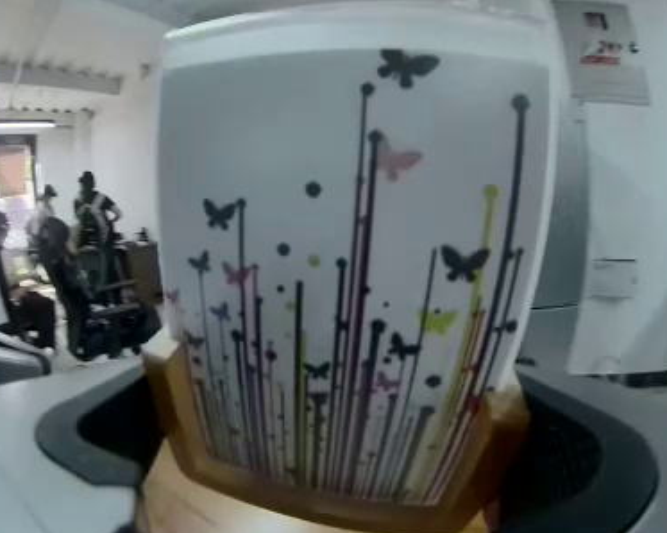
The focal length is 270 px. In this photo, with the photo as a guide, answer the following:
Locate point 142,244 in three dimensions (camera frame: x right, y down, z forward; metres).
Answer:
(-2.253, -0.221, 2.761)

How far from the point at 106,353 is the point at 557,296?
208.5cm

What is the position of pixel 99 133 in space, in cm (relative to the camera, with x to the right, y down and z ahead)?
(-351.8, -191.6, 293.2)

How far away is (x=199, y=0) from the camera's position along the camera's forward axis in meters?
1.47

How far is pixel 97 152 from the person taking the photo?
9.940 ft

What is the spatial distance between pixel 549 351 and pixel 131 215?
4207mm

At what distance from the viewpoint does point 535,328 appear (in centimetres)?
96.5

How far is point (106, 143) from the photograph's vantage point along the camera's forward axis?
9.503 feet

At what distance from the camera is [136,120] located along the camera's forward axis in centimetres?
255.8

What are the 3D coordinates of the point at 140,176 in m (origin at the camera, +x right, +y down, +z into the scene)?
(-2.357, -1.058, 2.726)

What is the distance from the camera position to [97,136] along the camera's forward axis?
296.6 cm

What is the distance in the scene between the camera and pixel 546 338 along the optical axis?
965 mm

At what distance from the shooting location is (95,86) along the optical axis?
2.43 metres

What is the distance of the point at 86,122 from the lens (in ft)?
10.03
